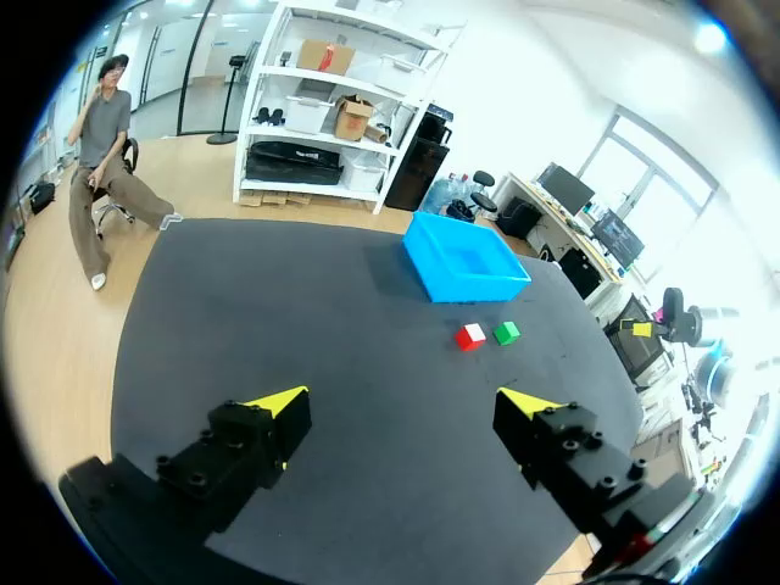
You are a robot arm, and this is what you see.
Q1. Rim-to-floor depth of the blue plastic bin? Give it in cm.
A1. 7 cm

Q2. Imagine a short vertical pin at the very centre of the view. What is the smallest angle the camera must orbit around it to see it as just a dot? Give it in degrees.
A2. 49 deg

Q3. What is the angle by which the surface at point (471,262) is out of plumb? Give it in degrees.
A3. 87 deg

